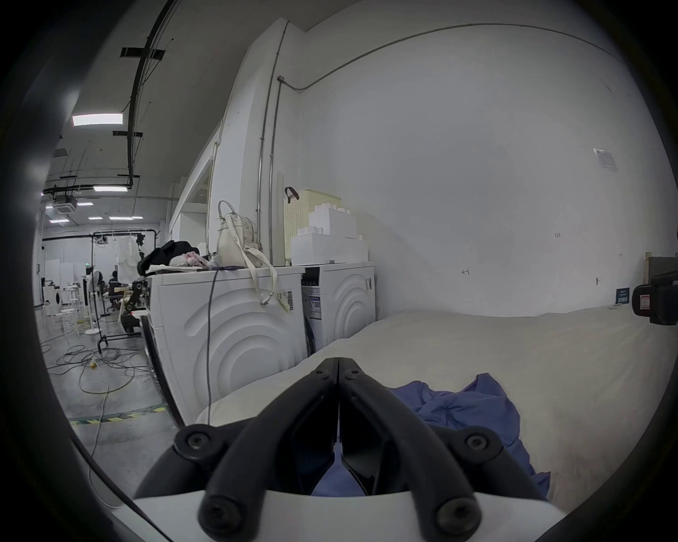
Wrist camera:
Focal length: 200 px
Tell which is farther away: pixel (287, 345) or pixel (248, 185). Pixel (248, 185) sits farther back.
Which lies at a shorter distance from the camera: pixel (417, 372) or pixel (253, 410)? Pixel (253, 410) is closer to the camera.
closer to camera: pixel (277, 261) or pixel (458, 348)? That would be pixel (458, 348).
